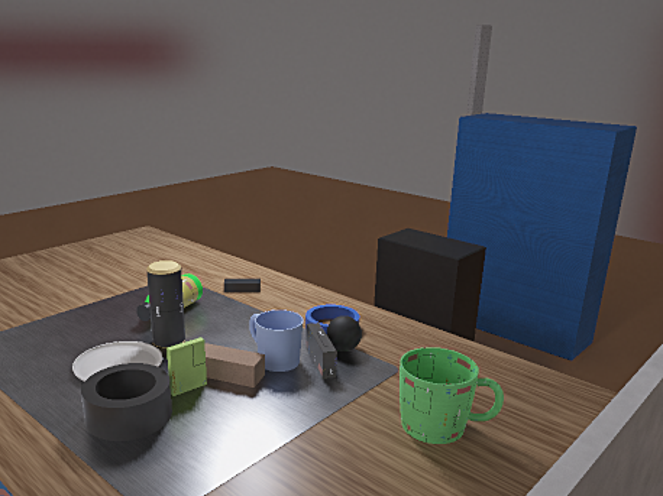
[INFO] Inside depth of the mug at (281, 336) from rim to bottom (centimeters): 6.3
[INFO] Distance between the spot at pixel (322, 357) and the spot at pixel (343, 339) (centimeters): 7.3
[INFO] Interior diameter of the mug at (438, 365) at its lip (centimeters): 9.1
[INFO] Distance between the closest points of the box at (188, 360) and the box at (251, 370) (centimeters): 1.1
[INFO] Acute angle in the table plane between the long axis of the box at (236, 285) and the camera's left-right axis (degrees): 4
